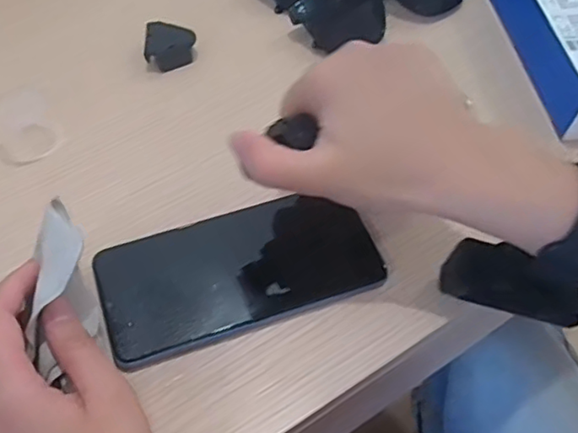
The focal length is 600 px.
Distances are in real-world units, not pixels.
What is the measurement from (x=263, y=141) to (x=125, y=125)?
165 millimetres

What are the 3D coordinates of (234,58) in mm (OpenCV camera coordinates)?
(-42, -118, 443)

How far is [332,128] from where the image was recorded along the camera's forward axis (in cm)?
28.8

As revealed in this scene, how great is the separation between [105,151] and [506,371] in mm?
426

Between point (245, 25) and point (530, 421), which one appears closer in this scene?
point (245, 25)

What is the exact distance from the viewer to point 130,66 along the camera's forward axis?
17.33 inches

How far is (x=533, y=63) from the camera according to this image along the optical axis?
17.44 inches

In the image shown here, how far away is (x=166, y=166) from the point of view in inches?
15.37

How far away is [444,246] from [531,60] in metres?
0.180

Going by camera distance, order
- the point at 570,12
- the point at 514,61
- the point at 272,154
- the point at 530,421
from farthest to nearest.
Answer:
the point at 530,421
the point at 514,61
the point at 570,12
the point at 272,154

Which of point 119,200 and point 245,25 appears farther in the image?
point 245,25

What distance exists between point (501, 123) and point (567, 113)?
1.80 inches

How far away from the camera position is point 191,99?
0.419 meters

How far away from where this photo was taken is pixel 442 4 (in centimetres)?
49.9

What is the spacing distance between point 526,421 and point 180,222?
386 millimetres

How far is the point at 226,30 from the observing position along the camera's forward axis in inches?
18.20

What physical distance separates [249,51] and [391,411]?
778 mm

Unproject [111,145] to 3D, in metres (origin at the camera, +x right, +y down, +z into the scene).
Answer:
(-0.123, -0.049, 0.402)

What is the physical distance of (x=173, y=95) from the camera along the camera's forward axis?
423mm

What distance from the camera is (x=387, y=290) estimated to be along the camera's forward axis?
34.9cm

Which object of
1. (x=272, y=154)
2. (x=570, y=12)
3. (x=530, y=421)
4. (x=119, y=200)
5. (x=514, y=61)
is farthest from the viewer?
(x=530, y=421)

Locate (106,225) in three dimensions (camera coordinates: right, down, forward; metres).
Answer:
(-0.114, 0.005, 0.360)

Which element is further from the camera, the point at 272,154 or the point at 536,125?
the point at 536,125
